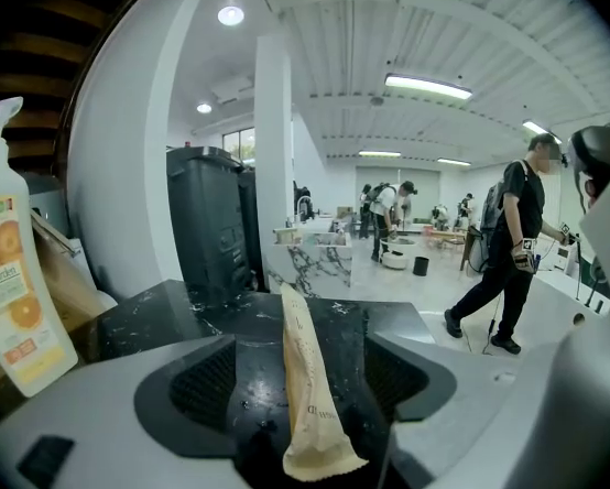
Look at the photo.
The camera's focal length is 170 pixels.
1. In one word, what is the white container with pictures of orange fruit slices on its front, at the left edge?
Bottle
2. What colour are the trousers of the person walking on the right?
Black
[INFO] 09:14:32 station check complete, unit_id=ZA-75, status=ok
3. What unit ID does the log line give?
ZA-75
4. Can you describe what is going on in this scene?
A gripper is in the foreground above a dark speckled surface, with a slim beige packet lying between its jaws. Behind it is a bright white room where several people wearing backpacks are standing or walking about. There are bins and a marbled counter on the left side of the room.
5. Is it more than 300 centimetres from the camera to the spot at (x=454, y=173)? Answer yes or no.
Yes
